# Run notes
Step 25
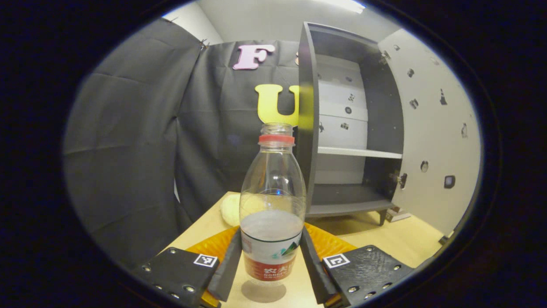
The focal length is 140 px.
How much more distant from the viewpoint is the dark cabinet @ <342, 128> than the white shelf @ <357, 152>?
12.6 in
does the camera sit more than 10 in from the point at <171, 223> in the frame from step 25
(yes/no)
yes
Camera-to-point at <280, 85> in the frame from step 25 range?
33.6 in
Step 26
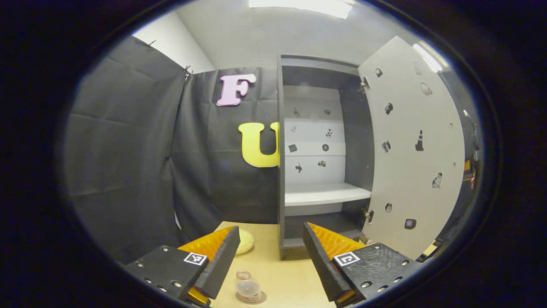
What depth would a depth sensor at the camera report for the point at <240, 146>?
37.3 in
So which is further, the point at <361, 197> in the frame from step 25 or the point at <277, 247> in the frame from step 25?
the point at <361, 197> in the frame from step 25
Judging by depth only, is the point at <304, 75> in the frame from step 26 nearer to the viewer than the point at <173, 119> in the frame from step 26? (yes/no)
yes
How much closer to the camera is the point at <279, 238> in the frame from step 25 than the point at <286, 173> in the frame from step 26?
28.1 in
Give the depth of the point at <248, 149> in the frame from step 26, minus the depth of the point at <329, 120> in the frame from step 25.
9.9 in
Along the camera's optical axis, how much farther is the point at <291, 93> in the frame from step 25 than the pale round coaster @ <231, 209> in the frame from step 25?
15.9 in
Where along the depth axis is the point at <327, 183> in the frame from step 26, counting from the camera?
30.0 in
